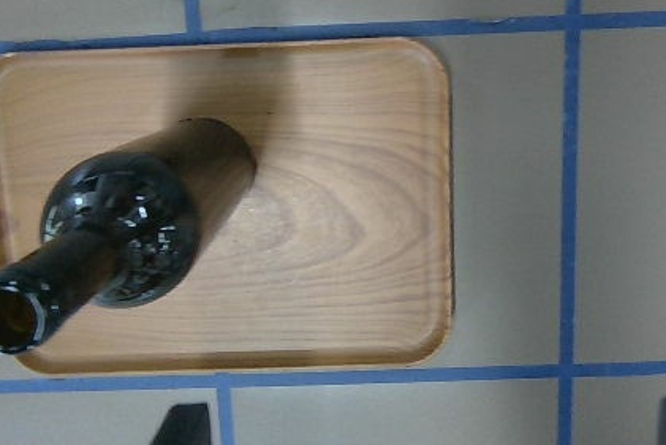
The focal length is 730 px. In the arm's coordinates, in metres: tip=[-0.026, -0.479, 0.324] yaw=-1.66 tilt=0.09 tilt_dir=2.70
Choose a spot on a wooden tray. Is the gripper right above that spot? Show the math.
Wooden tray: pixel (328, 271)
Where the gripper would land: (406, 150)
Offset right in the picture ≈ -0.054 m
Offset up in the picture ≈ -0.083 m
Picture right, in the arm's axes = (cos(yaw), sin(yaw)) = (cos(-1.66), sin(-1.66)) = (-0.089, -0.996)
Picture up, in the arm's axes = (-sin(yaw), cos(yaw)) = (0.996, -0.089)
Move = offset right × picture right + offset up × picture up = -0.054 × (-0.089, -0.996) + (-0.083) × (0.996, -0.089) = (-0.078, 0.061) m
Goal = tip + move = (-0.026, -0.479) + (-0.078, 0.061) = (-0.104, -0.418) m
Length of the move = √((-0.078)² + 0.061²) = 0.099 m
Lined up (within 0.02 m)? 0.099 ≥ 0.02, so no
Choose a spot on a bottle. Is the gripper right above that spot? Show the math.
Bottle: pixel (135, 212)
Where the gripper would land: (406, 150)
Offset right in the picture ≈ -0.122 m
Offset up in the picture ≈ 0.004 m
Picture right, in the arm's axes = (cos(yaw), sin(yaw)) = (cos(-1.66), sin(-1.66)) = (-0.089, -0.996)
Picture up, in the arm's axes = (-sin(yaw), cos(yaw)) = (0.996, -0.089)
Move = offset right × picture right + offset up × picture up = -0.122 × (-0.089, -0.996) + 0.004 × (0.996, -0.089) = (0.015, 0.121) m
Goal = tip + move = (-0.026, -0.479) + (0.015, 0.121) = (-0.011, -0.358) m
Length of the move = √(0.015² + 0.121²) = 0.122 m
Lined up (within 0.02 m)? 0.122 ≥ 0.02, so no
